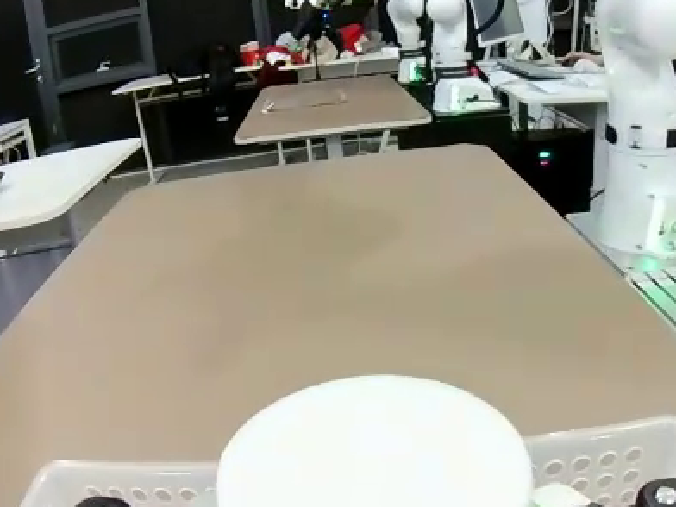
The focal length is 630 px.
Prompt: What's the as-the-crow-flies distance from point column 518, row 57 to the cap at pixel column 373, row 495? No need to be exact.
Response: 9 ft

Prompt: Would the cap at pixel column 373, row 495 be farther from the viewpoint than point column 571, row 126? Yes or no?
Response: no

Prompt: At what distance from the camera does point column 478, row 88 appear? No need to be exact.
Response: 6 ft

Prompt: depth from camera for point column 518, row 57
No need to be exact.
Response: 9 ft

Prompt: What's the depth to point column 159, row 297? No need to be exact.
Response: 2 ft

